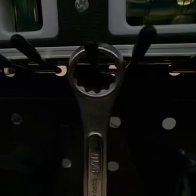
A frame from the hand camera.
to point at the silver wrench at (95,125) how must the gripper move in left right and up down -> 0.004m to the left, then 0.019m up.
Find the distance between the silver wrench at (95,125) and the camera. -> 0.075m.
